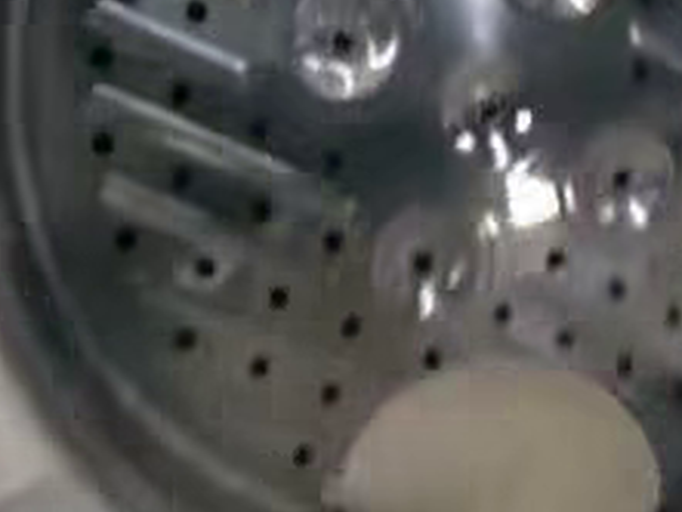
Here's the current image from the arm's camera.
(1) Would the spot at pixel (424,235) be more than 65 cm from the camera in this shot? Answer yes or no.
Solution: No.
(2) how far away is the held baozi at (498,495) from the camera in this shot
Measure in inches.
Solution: Approx. 8.9 in.
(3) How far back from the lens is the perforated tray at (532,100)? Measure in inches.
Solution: Approx. 12.5 in.
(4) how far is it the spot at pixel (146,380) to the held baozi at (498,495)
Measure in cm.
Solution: Approx. 13.4 cm.
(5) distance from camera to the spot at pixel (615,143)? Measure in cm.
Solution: Approx. 32.1 cm.
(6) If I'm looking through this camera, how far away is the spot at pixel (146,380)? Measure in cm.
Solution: Approx. 31.9 cm.
